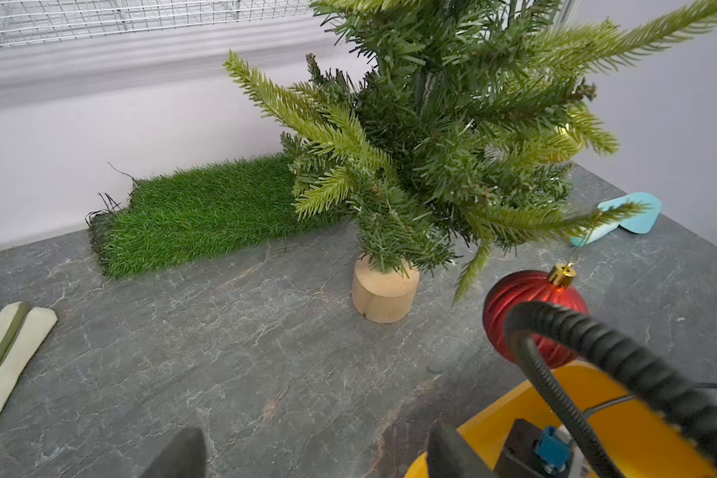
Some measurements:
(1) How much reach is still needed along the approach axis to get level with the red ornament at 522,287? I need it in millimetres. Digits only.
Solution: 127
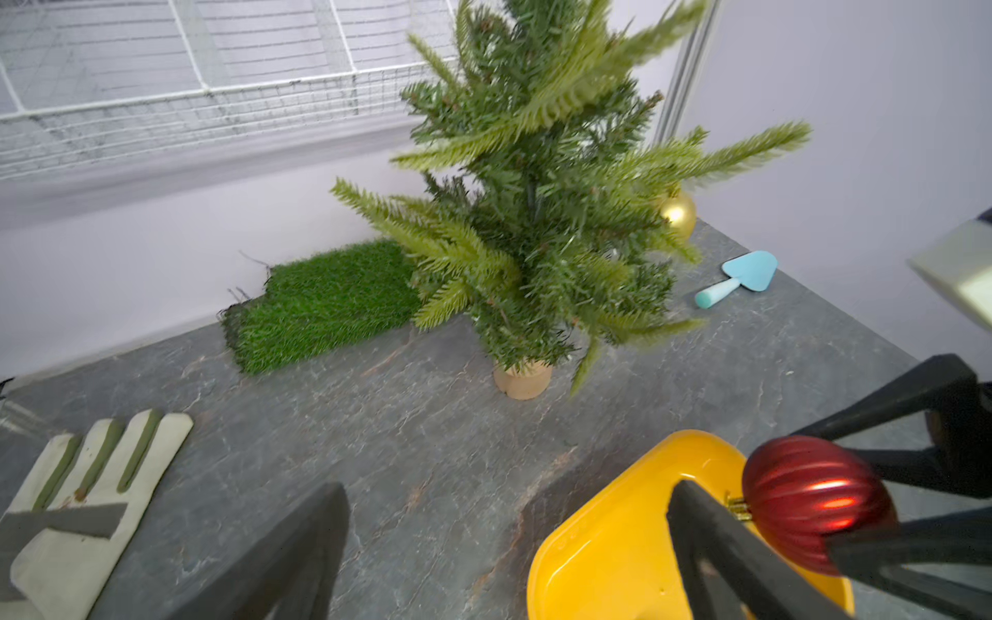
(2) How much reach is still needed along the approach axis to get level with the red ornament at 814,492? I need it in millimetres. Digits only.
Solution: 31
